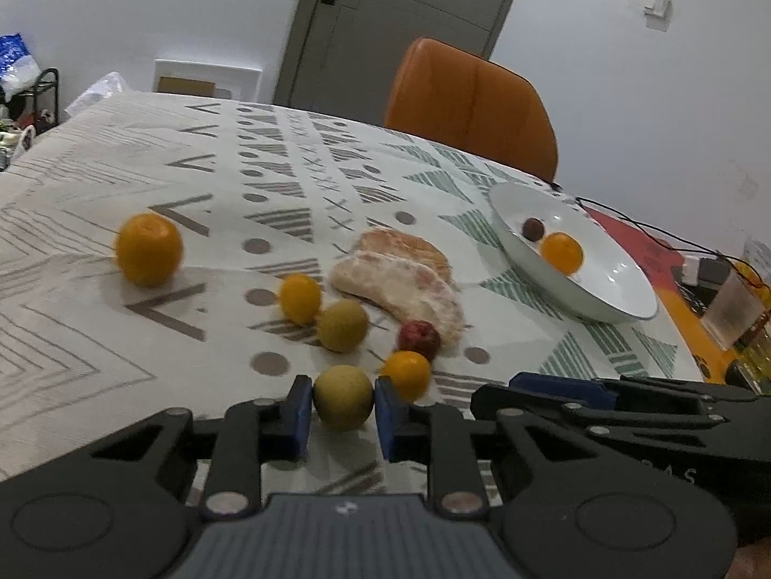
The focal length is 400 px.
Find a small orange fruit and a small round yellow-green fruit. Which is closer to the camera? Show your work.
Small orange fruit: pixel (149, 247), depth ~ 18.8 cm
Small round yellow-green fruit: pixel (341, 391), depth ~ 13.9 cm
Comparison: 13.9 < 18.8
Answer: small round yellow-green fruit
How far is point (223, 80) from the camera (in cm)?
145.7
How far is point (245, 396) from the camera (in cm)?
17.1
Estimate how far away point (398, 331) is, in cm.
23.5
